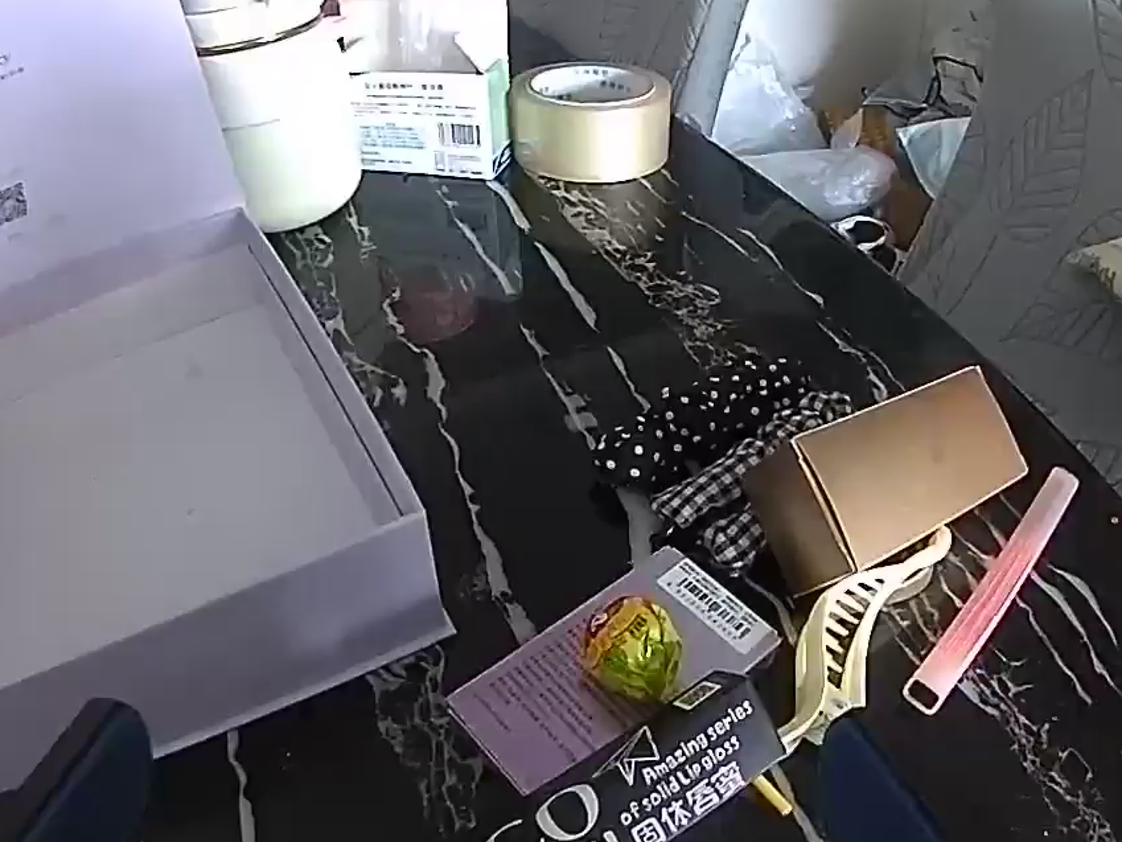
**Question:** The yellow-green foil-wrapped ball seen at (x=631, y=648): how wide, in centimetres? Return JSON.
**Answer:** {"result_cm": 2.7}

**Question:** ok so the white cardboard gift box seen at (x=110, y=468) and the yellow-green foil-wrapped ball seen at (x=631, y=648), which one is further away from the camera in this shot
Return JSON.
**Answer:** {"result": "white cardboard gift box"}

